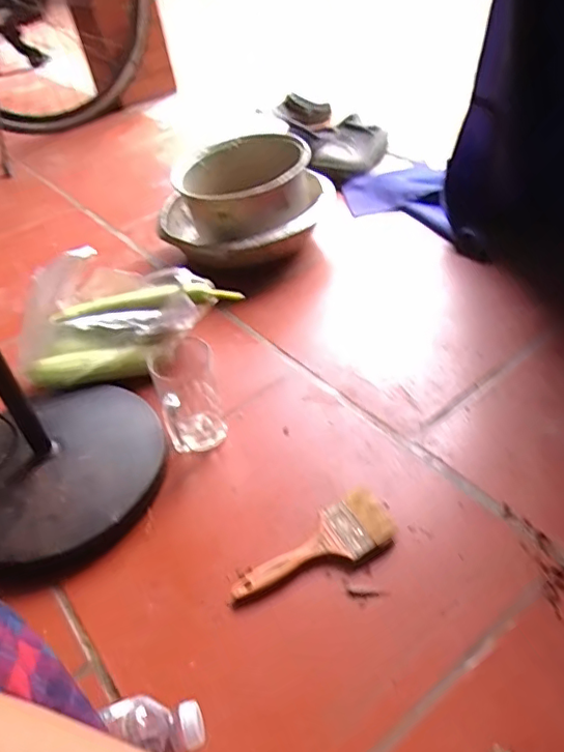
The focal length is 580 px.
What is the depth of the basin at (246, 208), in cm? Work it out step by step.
Opposite edges: (161, 208), (322, 208)
True size across the view ~ 29.4 cm
Size in the image = 322 - 161 = 161 px
Depth = focal length * true size / size in the image = 580 * 29.4 / 161 = 105.9 cm
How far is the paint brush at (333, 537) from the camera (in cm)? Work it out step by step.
Opposite edges: (230, 597), (387, 510)
True size across the view ~ 18.6 cm
Size in the image = sqrt((387 - 230)**2 + (597 - 510)**2) = 179 px
Depth = focal length * true size / size in the image = 580 * 18.6 / 179 = 60.3 cm
